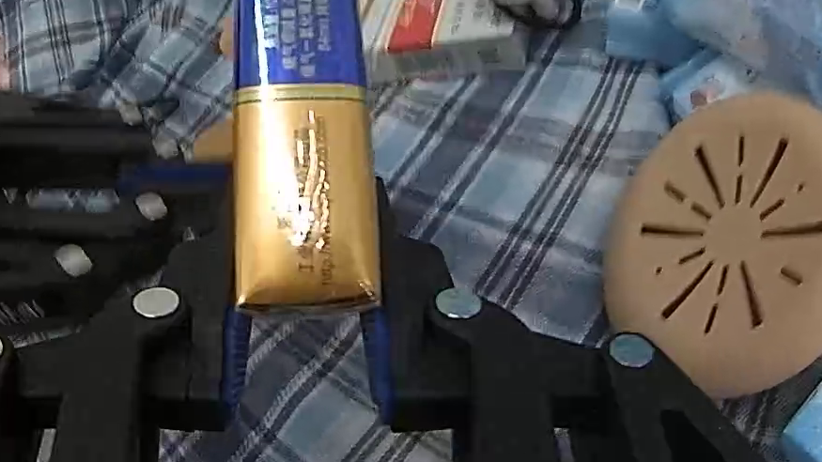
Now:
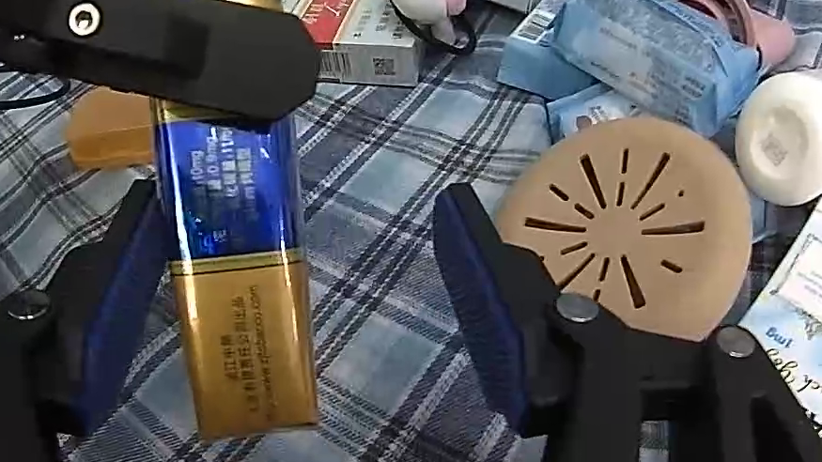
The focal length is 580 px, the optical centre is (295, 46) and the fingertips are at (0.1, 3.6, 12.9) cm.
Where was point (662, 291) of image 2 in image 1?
[782, 306]
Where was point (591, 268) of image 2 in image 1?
[709, 279]
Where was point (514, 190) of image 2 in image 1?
[629, 189]
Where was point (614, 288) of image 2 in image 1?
[732, 303]
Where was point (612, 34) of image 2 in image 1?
out of view
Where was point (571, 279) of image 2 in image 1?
[688, 293]
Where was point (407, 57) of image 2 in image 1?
[510, 43]
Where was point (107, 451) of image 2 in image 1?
out of view
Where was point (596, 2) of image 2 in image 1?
out of view
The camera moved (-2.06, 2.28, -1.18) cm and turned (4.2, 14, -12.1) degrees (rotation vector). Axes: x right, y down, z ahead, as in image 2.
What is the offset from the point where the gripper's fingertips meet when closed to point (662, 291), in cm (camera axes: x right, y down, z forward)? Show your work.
Same point in image 1: (782, 306)
Lens distortion: too large to triangulate
Estimated depth ≈ 11.4 cm
Right of the camera ≈ 9.2 cm
Down from the camera ≈ 6.1 cm
From the fingertips = (right, down, depth) − fingertips = (9.2, 6.1, 11.4) − (0.1, 3.6, 12.9) = (9.1, 2.5, -1.5) cm
Is that point where the fingertips would close? no
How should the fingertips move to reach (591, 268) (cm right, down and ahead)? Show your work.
Same point in image 1: (709, 279)
Lens distortion: too large to triangulate
Estimated depth ≈ 13.2 cm
Right of the camera ≈ 7.9 cm
Down from the camera ≈ 5.9 cm
From the fingertips = (right, down, depth) − fingertips = (7.9, 5.9, 13.2) − (0.1, 3.6, 12.9) = (7.8, 2.3, 0.3) cm
Is that point where the fingertips would close? no
